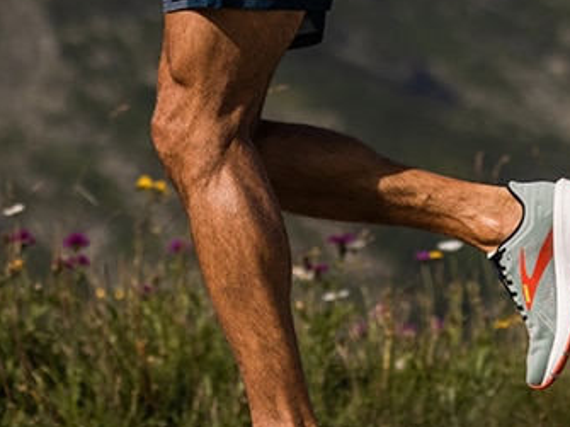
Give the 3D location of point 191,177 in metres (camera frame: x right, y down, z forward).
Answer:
(-0.20, -0.07, 3.65)

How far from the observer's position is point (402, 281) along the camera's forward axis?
7.15 meters

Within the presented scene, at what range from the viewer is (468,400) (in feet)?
18.9

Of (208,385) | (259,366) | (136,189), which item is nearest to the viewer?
(259,366)

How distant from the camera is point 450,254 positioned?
712 cm

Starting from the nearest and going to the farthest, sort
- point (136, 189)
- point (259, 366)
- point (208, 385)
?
point (259, 366)
point (208, 385)
point (136, 189)

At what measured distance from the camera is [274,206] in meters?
3.69

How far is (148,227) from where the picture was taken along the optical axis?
685 centimetres

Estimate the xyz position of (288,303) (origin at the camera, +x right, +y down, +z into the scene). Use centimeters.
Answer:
(1, 19, 369)

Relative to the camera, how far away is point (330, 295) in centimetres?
660

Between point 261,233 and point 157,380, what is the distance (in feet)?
7.16

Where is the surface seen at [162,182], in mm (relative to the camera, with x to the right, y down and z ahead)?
(-480, -120, 6824)

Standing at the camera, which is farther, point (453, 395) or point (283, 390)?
point (453, 395)

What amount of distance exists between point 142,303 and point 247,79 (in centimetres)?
253

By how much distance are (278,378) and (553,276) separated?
26.1 inches

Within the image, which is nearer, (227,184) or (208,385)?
(227,184)

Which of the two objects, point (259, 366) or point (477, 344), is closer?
point (259, 366)

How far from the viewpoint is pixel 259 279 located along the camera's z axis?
11.9 feet

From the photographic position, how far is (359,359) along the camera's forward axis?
19.9ft

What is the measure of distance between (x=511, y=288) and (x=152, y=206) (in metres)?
3.19

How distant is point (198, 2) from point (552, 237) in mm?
926

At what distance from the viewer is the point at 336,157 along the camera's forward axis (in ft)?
13.0

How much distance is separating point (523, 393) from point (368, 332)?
76 cm
